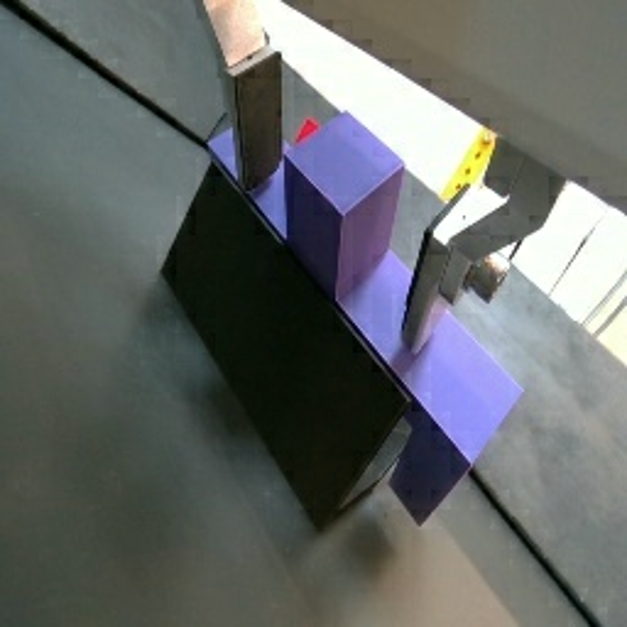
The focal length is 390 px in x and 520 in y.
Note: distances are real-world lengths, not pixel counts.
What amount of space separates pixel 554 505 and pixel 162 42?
1.744 ft

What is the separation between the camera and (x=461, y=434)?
0.406ft

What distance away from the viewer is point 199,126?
49.6 centimetres

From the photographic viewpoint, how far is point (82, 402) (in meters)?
0.104

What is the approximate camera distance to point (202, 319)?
17.3cm

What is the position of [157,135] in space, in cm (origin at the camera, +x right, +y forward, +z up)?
(-14.8, 38.2, 13.6)

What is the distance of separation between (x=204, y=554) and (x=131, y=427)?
1.37 inches

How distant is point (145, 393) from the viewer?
12.4 cm

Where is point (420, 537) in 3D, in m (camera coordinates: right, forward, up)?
(0.056, 0.187, -0.081)

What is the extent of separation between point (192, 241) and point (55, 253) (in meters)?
0.056

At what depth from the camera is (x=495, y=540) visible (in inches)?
10.30

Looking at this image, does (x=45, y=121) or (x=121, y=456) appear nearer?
(x=121, y=456)

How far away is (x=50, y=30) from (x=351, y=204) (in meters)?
0.364

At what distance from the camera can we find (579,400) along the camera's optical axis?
358 millimetres

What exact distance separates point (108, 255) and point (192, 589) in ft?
0.382

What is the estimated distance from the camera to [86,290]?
13.8 centimetres

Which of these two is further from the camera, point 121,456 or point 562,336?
point 562,336

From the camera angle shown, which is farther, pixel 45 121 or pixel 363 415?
pixel 45 121

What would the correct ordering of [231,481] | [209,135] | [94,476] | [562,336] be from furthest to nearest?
[209,135], [562,336], [231,481], [94,476]

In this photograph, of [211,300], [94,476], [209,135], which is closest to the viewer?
[94,476]

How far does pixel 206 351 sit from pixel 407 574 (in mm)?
110

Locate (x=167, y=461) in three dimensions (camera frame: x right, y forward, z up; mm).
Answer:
(-40, 111, -32)

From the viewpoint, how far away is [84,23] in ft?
1.185
